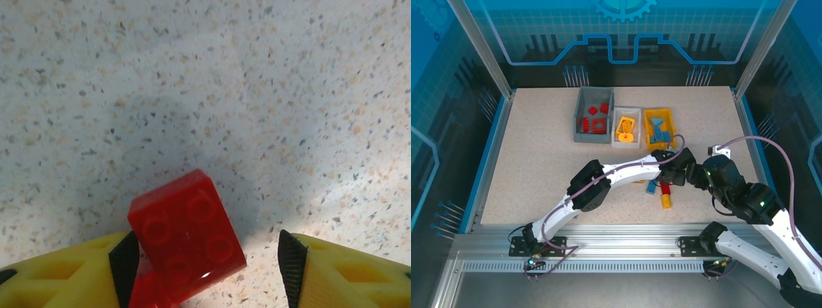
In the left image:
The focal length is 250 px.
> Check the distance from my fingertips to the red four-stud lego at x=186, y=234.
0.5 inches
